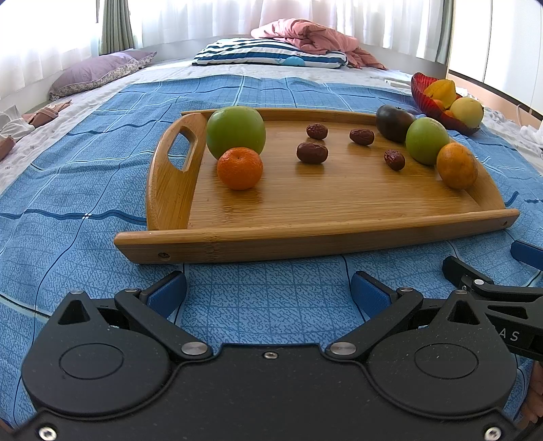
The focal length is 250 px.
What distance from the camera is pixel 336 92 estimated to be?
537mm

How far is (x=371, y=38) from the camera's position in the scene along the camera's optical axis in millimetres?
1305

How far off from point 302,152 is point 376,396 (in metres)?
0.225

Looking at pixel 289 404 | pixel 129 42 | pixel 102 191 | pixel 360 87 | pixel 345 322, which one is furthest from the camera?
pixel 129 42

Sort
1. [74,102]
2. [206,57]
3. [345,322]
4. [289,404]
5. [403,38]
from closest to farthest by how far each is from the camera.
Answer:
[289,404]
[345,322]
[74,102]
[206,57]
[403,38]

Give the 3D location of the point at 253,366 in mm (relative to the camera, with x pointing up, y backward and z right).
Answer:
(-38, -54, -4)

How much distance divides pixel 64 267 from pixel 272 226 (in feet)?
0.516

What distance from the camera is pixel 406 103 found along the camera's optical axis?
0.535m

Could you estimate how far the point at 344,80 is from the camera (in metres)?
0.764

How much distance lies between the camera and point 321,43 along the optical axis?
0.943 m

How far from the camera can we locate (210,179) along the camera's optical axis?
0.221 meters

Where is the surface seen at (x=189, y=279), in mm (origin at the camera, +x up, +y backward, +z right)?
(-40, -146, -49)

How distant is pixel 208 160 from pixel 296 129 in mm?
134

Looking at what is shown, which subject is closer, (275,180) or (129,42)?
(275,180)

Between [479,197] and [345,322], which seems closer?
[345,322]

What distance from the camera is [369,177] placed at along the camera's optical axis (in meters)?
0.238

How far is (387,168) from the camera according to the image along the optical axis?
25.5cm

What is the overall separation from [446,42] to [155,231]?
6.951 ft

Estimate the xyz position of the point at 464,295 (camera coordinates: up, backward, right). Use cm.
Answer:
(-3.2, -7.4, 7.6)

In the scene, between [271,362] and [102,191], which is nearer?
[271,362]

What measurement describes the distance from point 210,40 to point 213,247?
5.451 feet

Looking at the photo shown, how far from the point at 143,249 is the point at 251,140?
0.442ft

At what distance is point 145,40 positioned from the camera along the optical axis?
124.7cm
